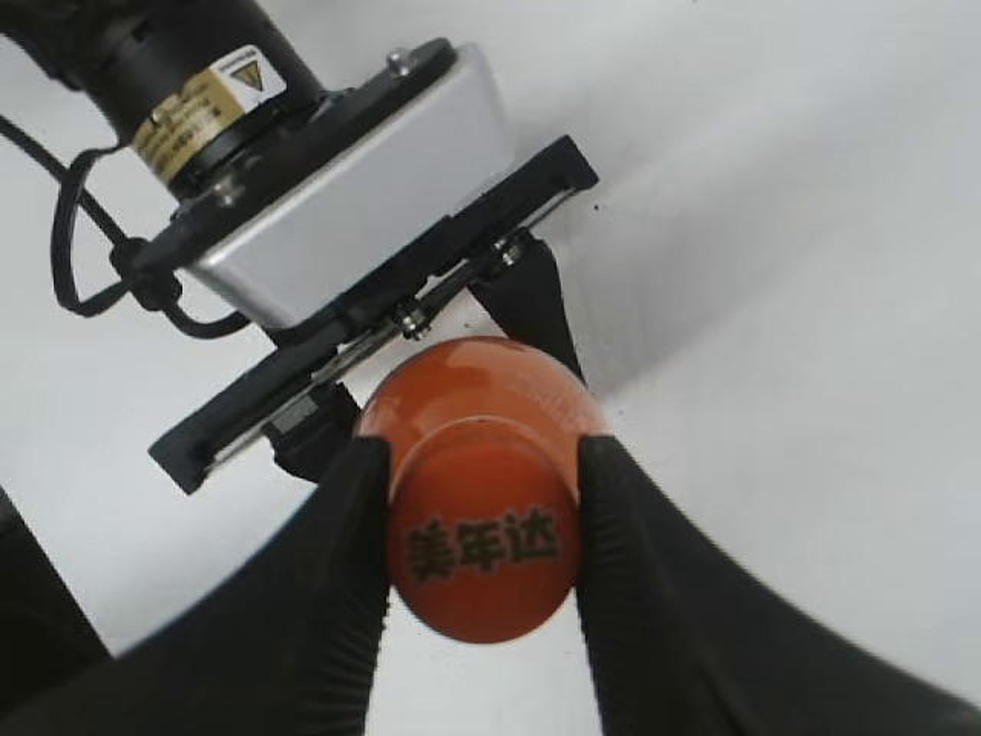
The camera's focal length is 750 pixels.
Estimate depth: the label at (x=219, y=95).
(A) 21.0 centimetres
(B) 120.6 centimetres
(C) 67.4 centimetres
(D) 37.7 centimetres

(A)

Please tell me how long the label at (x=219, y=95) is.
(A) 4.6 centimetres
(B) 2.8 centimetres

(A)

